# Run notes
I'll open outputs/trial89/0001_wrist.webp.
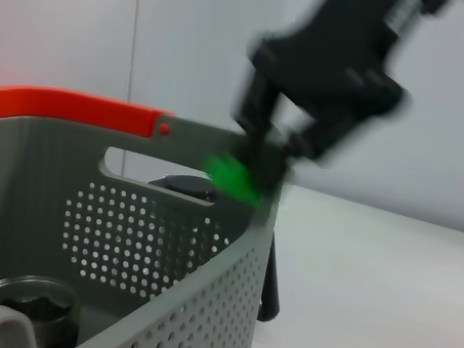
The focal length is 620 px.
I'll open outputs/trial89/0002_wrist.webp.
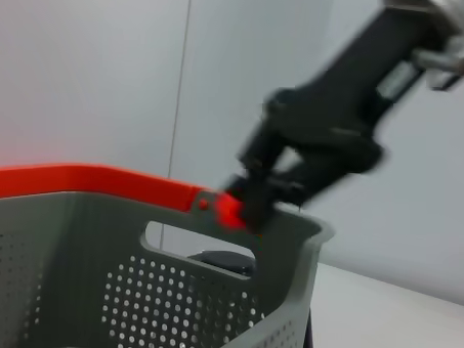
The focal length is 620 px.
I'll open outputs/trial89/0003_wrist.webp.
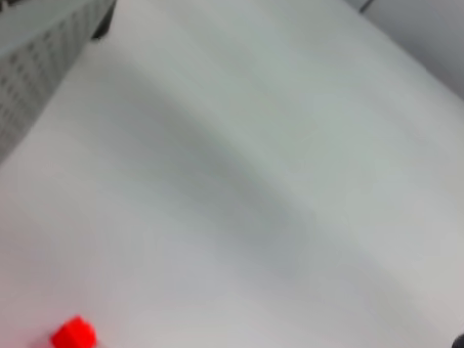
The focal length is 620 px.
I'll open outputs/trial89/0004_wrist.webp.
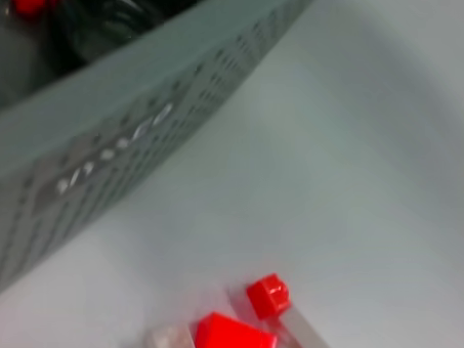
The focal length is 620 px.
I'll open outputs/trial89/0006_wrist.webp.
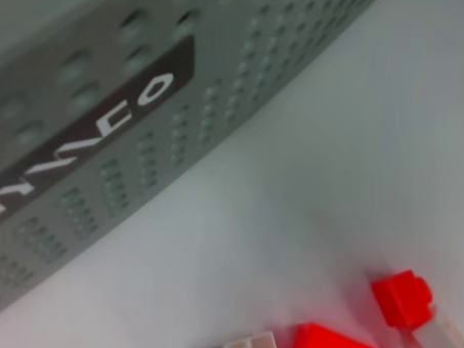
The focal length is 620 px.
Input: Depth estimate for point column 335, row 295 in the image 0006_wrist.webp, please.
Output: 21.0 cm
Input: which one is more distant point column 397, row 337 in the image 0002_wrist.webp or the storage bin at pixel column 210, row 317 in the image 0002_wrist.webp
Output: point column 397, row 337 in the image 0002_wrist.webp
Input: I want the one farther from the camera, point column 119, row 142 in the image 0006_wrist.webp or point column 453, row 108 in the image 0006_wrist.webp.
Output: point column 453, row 108 in the image 0006_wrist.webp
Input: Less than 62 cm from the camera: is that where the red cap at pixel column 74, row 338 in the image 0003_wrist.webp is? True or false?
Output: true
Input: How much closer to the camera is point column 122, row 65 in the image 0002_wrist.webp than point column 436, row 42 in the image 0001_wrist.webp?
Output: 27.9 cm
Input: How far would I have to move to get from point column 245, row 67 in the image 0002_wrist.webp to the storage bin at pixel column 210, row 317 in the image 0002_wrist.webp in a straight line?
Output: 38.4 cm
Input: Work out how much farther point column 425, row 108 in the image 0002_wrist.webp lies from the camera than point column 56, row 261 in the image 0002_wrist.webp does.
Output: 38.0 cm
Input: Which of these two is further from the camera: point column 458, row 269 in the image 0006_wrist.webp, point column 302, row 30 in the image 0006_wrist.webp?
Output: point column 458, row 269 in the image 0006_wrist.webp
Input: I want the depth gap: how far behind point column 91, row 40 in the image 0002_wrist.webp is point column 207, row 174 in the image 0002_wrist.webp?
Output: 21.4 cm
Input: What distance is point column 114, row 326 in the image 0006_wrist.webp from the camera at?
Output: 20.0 cm
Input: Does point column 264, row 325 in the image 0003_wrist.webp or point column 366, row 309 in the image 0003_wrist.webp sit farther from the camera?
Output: point column 366, row 309 in the image 0003_wrist.webp
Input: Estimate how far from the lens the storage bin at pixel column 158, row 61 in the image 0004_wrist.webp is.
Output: 12.8 cm
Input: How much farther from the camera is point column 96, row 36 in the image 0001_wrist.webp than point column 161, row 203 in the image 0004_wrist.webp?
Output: 30.6 cm
